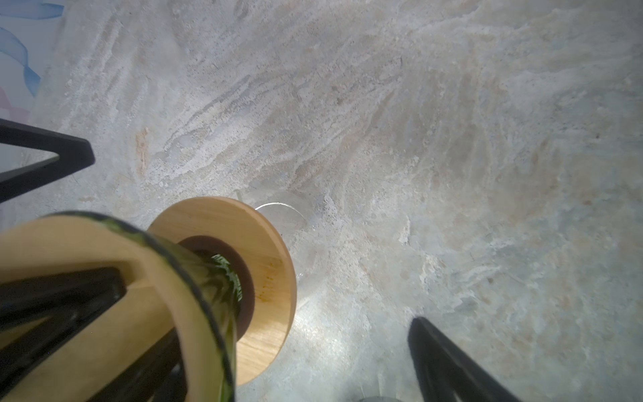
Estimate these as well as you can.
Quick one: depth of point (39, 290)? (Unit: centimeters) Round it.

7 cm

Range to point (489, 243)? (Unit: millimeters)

200 mm

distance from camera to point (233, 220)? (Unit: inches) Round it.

5 in

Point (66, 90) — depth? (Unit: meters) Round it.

0.31 m

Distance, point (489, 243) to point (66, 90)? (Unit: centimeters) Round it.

53 cm

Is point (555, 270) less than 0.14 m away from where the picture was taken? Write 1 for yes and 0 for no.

0

